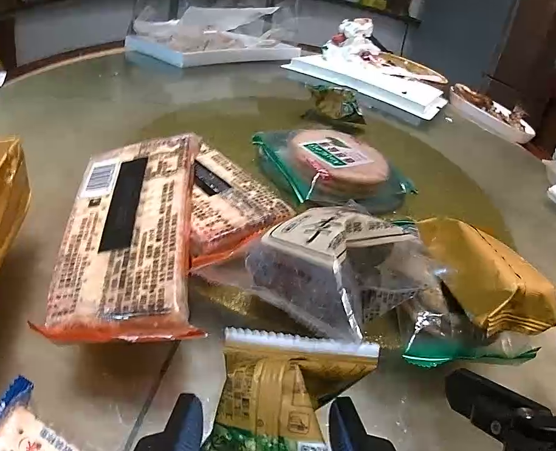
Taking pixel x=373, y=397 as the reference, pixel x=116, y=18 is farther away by 1.042 metres.
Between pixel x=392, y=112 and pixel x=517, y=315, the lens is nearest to pixel x=517, y=315.
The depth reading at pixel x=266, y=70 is 0.531 metres.
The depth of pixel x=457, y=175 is 0.354 metres.
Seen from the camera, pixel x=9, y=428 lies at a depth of 0.078 metres.
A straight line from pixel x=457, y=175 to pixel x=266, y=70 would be 0.319 metres long.
